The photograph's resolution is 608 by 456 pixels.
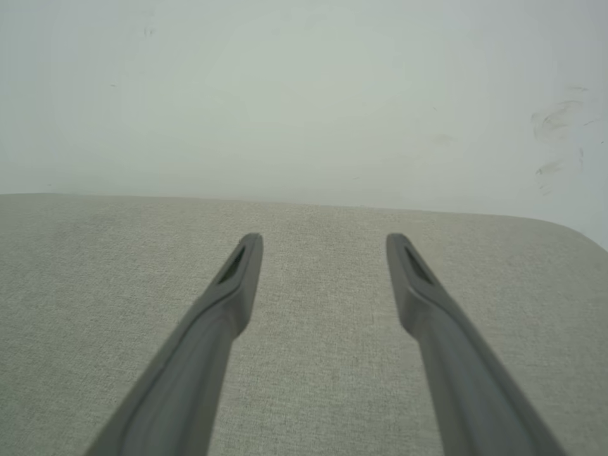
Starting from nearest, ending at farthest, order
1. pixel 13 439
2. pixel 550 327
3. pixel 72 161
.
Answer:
pixel 13 439 < pixel 550 327 < pixel 72 161

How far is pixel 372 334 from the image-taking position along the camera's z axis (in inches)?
10.24

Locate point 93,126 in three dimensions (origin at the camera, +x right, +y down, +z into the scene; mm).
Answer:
(-456, -219, 675)

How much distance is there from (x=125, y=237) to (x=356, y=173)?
422 mm

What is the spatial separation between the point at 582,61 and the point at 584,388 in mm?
527

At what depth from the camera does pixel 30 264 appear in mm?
359

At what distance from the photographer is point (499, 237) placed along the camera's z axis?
0.395m

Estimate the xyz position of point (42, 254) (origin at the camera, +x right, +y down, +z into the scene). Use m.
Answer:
(-0.314, 0.032, 0.376)

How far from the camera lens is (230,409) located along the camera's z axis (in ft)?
0.706

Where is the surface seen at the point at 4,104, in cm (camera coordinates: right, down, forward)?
(-66.9, -27.6, 68.3)

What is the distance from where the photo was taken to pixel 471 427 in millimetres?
53

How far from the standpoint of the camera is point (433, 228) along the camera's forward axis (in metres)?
0.414

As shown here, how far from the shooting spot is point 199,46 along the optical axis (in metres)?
0.556

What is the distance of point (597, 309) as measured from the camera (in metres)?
0.282

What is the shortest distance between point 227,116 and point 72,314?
0.445 metres

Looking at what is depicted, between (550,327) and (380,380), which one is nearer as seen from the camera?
(380,380)

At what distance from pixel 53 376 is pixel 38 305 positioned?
0.097 meters

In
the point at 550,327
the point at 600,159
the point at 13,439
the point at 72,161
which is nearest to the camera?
the point at 13,439

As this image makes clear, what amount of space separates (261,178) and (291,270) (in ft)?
1.232

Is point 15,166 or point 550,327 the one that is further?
point 15,166

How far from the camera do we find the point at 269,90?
1.883ft

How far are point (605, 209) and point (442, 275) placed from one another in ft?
1.748

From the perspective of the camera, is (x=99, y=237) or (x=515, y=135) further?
(x=515, y=135)
